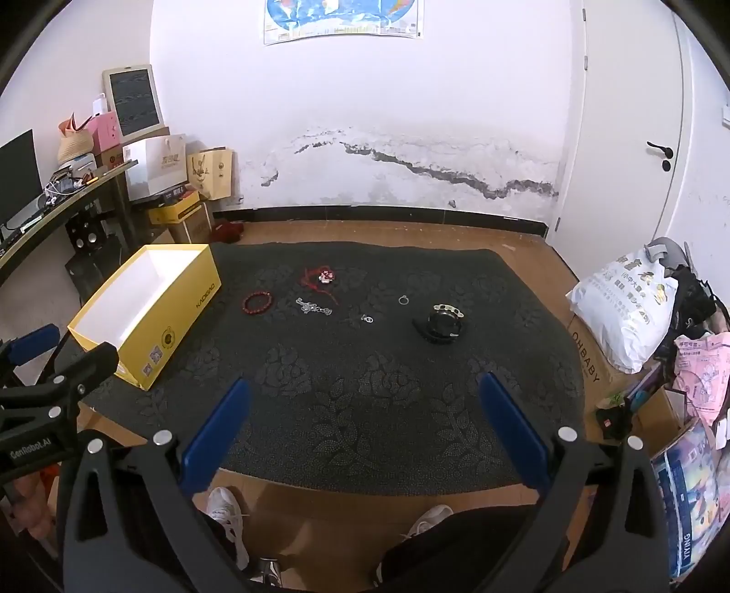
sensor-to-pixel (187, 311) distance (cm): 46.2
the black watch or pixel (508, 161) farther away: pixel (508, 161)
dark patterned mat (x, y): (365, 379)
